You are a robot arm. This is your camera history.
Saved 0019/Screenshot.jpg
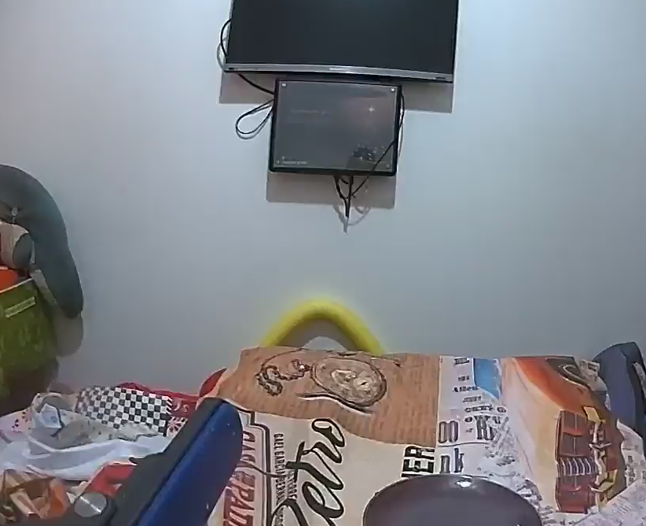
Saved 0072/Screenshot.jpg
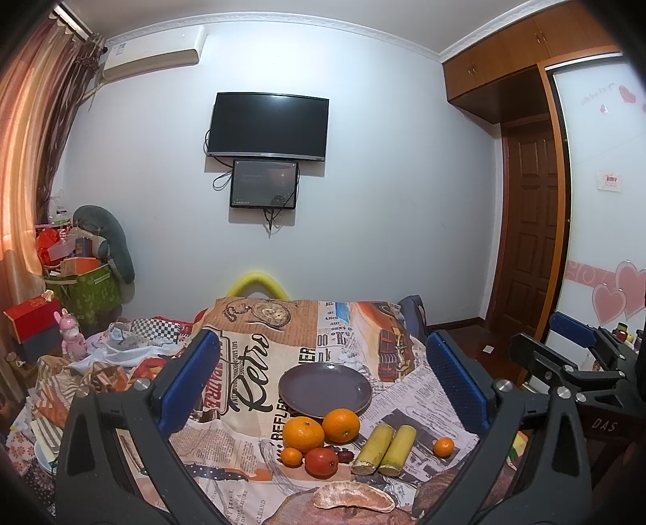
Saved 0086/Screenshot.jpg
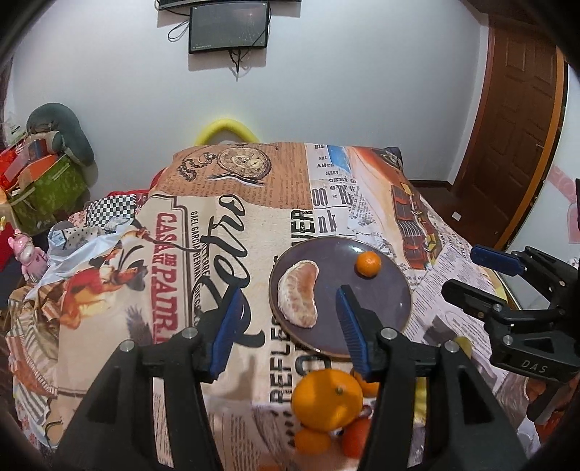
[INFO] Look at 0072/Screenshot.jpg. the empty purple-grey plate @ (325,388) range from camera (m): 0.48
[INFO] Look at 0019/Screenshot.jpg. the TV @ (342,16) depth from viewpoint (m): 1.37
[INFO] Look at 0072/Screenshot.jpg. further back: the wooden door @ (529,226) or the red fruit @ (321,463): wooden door
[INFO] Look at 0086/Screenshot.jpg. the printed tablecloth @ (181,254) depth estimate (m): 0.31
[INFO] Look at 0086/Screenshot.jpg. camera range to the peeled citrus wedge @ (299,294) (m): 0.25
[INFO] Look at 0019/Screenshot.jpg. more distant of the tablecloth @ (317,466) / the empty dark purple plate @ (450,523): tablecloth
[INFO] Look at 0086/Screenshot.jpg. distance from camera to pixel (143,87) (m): 0.80
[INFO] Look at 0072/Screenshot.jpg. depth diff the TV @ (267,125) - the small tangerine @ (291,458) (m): 1.03
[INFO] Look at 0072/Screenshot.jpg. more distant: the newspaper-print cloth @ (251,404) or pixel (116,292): pixel (116,292)
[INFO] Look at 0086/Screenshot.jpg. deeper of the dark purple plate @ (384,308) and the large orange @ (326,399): dark purple plate
